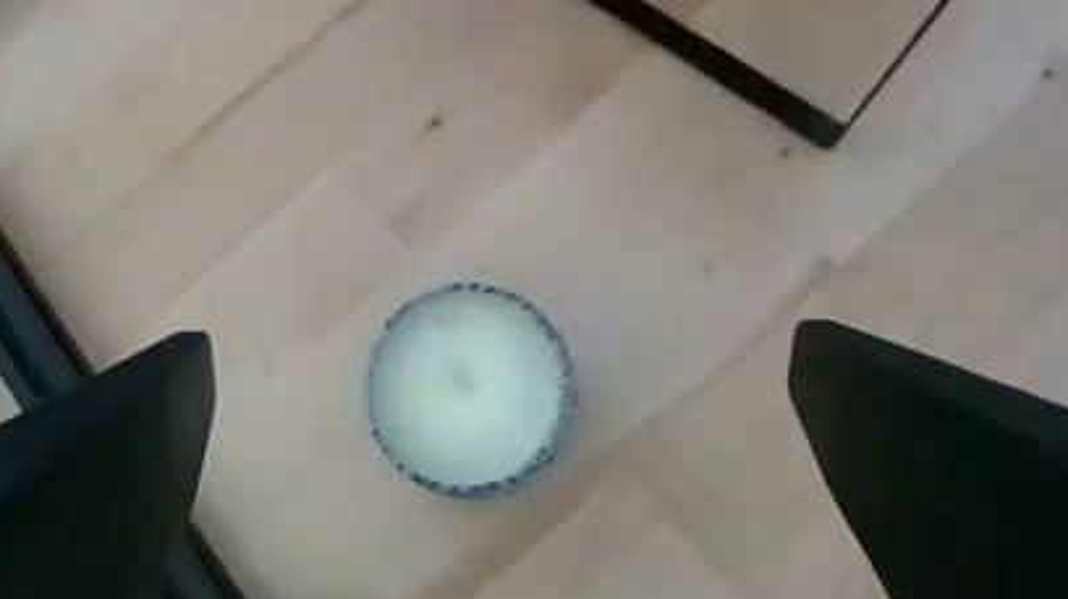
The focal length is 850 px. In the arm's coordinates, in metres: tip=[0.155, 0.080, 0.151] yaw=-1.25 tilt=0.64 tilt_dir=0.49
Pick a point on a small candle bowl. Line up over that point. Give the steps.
Small candle bowl: pixel (469, 391)
Spot straight below the gripper: (519, 409)
Gap right in the picture ≈ -0.014 m
Gap up in the picture ≈ 0.006 m
Picture right, in the arm's axes = (cos(yaw), sin(yaw)) = (cos(-1.25), sin(-1.25)) = (0.315, -0.949)
Picture up, in the arm's axes = (-sin(yaw), cos(yaw)) = (0.949, 0.315)
Move = gap right * picture right + gap up * picture up = -0.014 * (0.315, -0.949) + 0.006 * (0.949, 0.315) = (0.001, 0.015) m
Target = tip + move = (0.155, 0.080) + (0.001, 0.015) = (0.156, 0.095) m
Distance to move = sqrt(0.001^2 + 0.015^2) = 0.015 m
Lined up already (within 0.02 m)? 0.015 < 0.02, so yes
